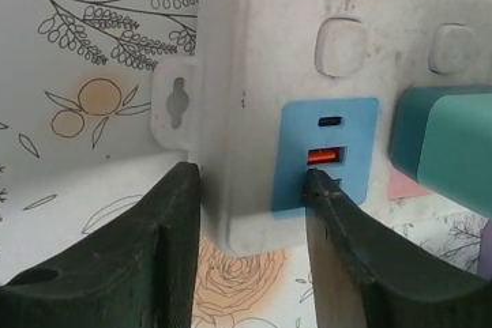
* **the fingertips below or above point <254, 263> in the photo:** above
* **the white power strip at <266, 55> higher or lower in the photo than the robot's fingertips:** higher
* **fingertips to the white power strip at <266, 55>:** 37 mm
